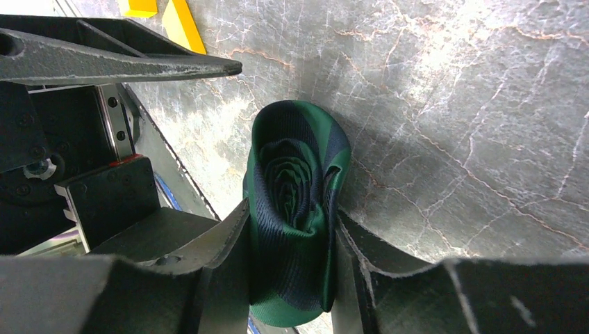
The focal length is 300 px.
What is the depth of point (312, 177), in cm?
13.5
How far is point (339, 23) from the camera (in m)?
0.147
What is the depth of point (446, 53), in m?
0.116
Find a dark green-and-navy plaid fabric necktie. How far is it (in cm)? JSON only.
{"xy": [299, 153], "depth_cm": 14.6}
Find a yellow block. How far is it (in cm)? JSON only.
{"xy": [183, 34], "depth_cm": 23.2}
